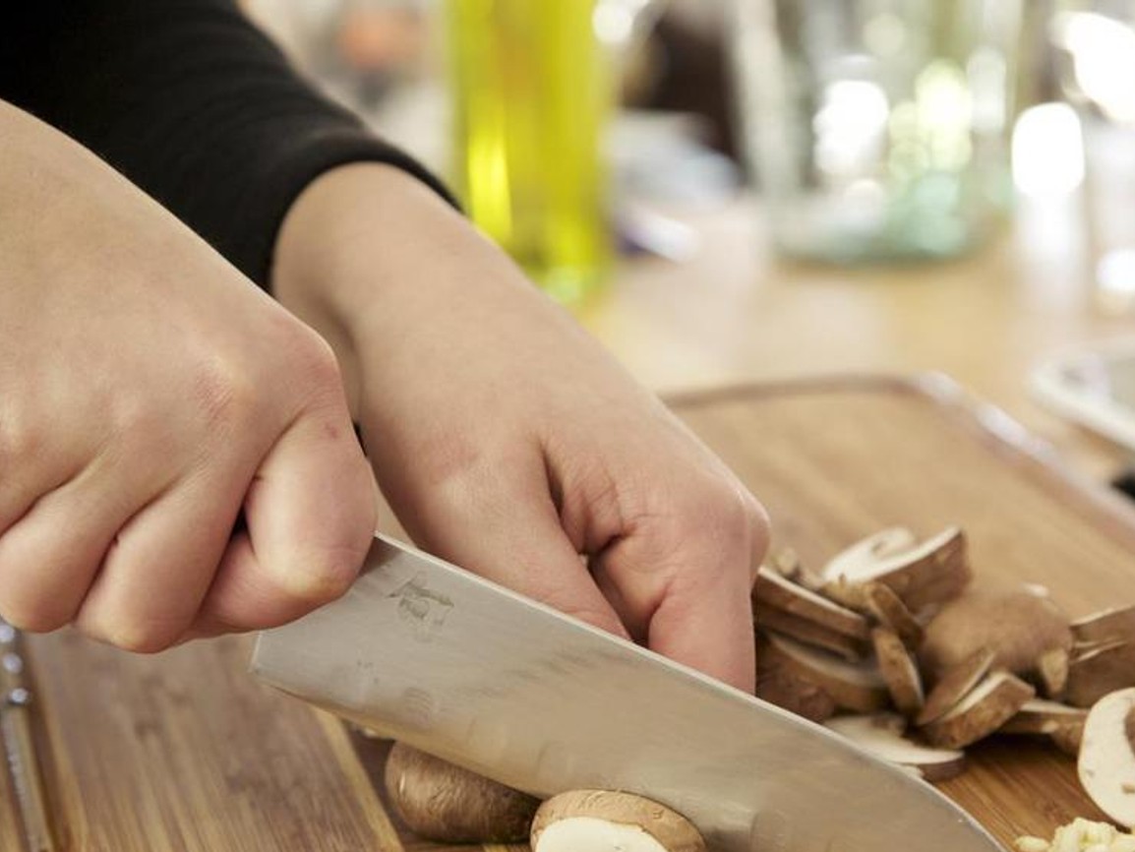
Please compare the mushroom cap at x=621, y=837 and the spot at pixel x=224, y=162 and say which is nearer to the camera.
It's the mushroom cap at x=621, y=837.
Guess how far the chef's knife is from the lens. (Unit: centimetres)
That's 72.5 cm.
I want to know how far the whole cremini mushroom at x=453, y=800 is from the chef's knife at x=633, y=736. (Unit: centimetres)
Around 4.7 cm.
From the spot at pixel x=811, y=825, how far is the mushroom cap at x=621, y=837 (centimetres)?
About 4.3 cm, straight-line.
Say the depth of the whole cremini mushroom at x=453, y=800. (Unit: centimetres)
The depth is 73.9 cm.
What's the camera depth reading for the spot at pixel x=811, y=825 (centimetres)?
Maybe 72.1 cm.
